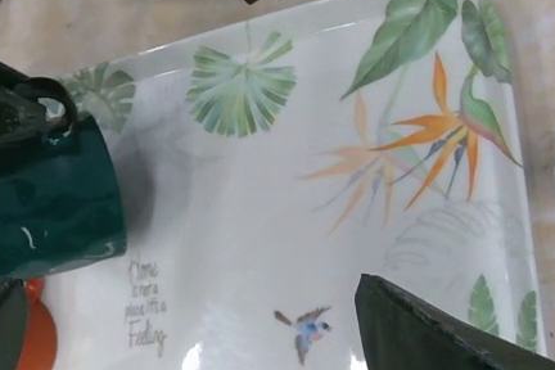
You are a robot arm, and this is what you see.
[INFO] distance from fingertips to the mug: 0.155m
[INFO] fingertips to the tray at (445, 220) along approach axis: 0.089m
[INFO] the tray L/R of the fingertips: Right
